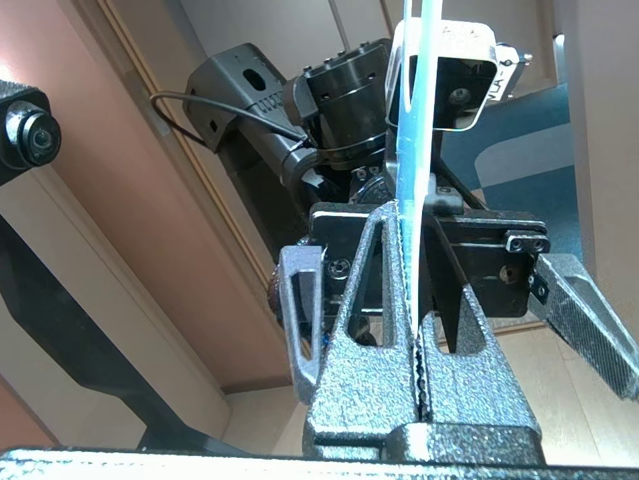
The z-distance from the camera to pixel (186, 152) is 92.9 cm.
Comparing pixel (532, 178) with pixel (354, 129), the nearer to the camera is pixel (354, 129).
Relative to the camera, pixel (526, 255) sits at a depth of 19.2 cm.
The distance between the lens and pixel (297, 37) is 173.3 cm.
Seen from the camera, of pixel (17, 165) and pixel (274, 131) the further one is pixel (274, 131).
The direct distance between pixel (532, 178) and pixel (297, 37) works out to 117.3 cm.
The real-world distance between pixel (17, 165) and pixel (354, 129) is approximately 17.0 cm.
